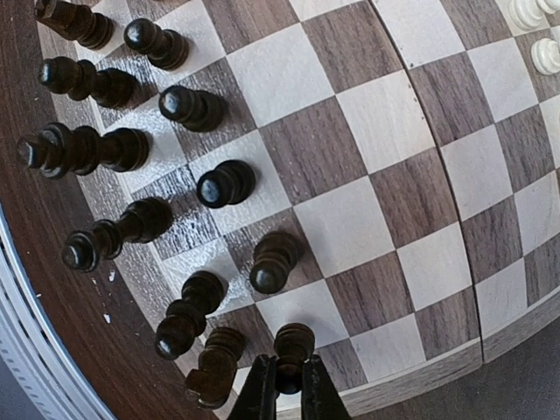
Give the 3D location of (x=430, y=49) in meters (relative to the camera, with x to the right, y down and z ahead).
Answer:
(0.054, -0.059, 0.091)

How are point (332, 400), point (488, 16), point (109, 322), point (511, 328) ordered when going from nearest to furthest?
point (332, 400), point (488, 16), point (511, 328), point (109, 322)

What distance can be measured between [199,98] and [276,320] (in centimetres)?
8.9

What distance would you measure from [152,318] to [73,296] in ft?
0.274

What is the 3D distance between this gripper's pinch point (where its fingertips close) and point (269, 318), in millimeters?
27

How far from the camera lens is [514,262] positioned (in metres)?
0.104

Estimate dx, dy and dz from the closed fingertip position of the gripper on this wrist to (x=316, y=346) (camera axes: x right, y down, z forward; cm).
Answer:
(1.2, 0.5, 2.5)

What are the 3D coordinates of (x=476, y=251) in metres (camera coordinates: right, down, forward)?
(0.079, 0.018, 0.104)

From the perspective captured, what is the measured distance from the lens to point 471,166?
0.322 ft

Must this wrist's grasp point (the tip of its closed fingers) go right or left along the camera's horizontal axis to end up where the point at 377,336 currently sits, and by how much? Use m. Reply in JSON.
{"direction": "right", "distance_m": 0.038}

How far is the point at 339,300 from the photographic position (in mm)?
112

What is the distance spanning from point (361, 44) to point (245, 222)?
78 millimetres

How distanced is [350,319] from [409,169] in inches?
2.51

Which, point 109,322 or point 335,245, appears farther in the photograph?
point 109,322

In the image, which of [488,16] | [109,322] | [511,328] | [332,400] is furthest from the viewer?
[109,322]

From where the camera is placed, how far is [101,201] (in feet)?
0.372

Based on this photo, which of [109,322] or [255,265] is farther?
[109,322]

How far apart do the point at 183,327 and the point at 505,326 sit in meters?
0.143

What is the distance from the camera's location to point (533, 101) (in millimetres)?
90

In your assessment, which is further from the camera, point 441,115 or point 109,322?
point 109,322

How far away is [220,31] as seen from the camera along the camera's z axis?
3.79 inches

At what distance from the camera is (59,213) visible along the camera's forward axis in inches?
5.67

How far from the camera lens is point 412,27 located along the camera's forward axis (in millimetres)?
90

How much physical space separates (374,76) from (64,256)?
0.115 m

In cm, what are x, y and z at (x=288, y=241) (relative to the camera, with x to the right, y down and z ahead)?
(0.1, 1.2, 10.4)

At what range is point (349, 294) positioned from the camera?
11.2cm

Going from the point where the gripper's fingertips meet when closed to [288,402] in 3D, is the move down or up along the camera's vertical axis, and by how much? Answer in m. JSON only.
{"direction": "down", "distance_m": 0.042}
